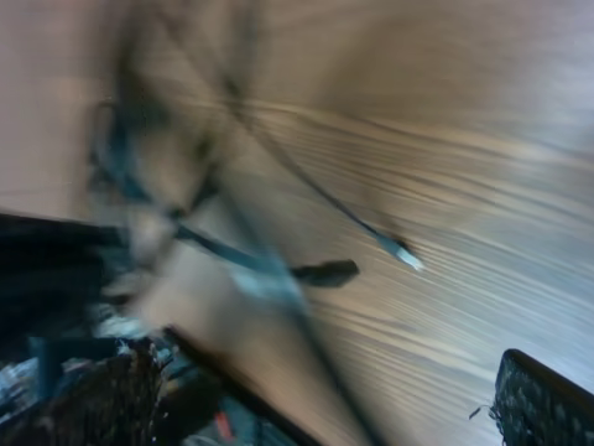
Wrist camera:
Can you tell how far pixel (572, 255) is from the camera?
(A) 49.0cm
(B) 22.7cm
(B) 22.7cm
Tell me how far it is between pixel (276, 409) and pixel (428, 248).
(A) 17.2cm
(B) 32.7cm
(B) 32.7cm
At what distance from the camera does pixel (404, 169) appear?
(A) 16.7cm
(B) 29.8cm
(B) 29.8cm
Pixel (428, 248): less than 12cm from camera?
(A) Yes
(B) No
(B) No
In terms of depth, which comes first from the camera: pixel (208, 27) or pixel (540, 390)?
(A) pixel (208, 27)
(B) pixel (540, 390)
(B) pixel (540, 390)
